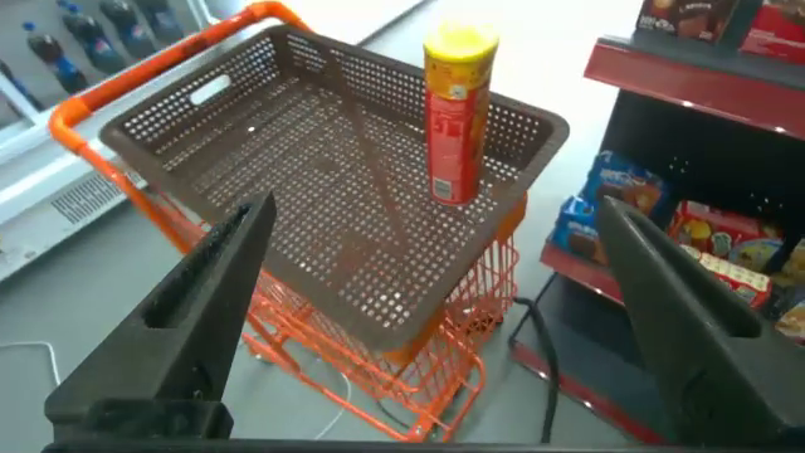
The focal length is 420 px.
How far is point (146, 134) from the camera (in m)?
0.628
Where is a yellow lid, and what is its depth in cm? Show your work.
Pixel: (459, 43)
Endpoints: (426, 37), (494, 47)
Apparent size = √((494 - 426)² + (47 - 37)²) = 69 px
Real size ≈ 6.5 cm
Distance from the camera = focal length · real size / apparent size = 420 · 6.5 / 69 = 39.6 cm
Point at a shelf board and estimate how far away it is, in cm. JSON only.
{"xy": [745, 87], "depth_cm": 44.1}
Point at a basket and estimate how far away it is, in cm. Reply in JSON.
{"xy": [333, 111], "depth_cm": 66.6}
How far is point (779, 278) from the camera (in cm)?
68.2
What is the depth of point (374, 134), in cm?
63.0
